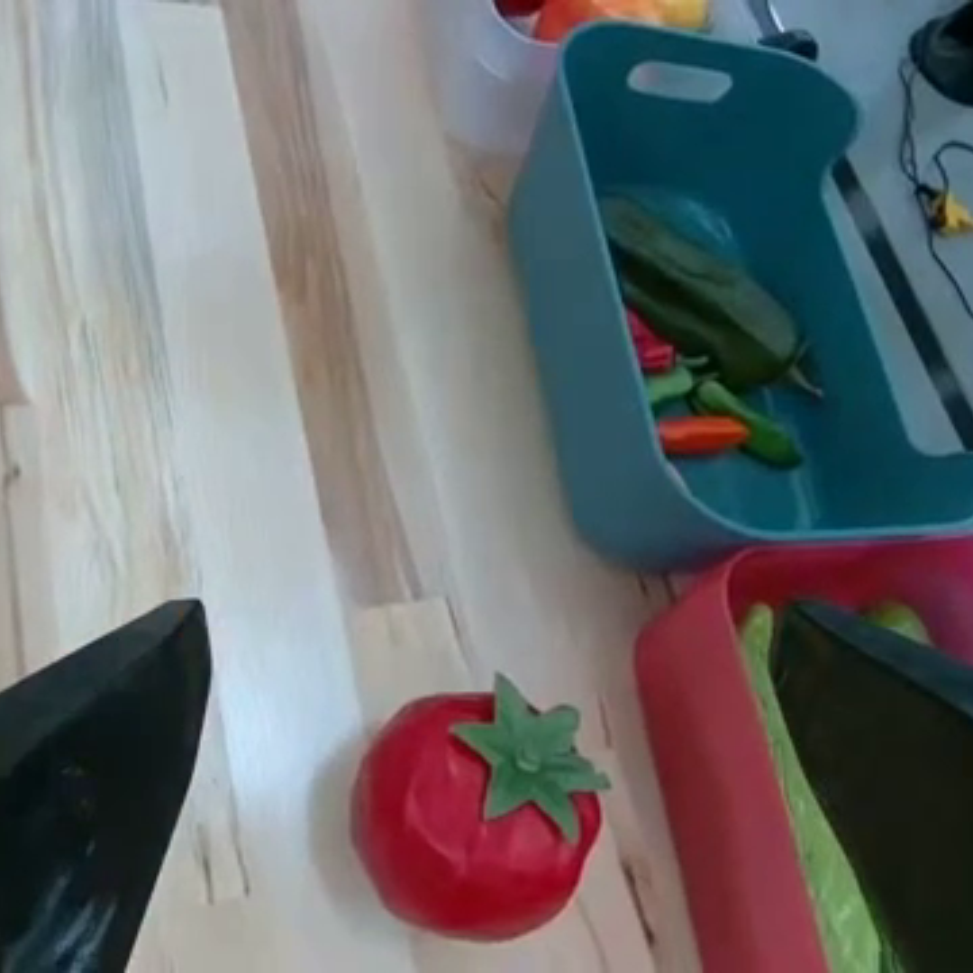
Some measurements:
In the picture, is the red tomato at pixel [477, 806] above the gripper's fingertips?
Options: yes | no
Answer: no
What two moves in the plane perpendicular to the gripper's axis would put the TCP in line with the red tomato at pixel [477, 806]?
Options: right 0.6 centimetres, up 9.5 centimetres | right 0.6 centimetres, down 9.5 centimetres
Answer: right 0.6 centimetres, down 9.5 centimetres
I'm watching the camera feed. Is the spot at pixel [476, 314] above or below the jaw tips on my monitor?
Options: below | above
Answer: above
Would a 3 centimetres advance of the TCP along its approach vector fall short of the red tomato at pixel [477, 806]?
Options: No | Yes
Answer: Yes
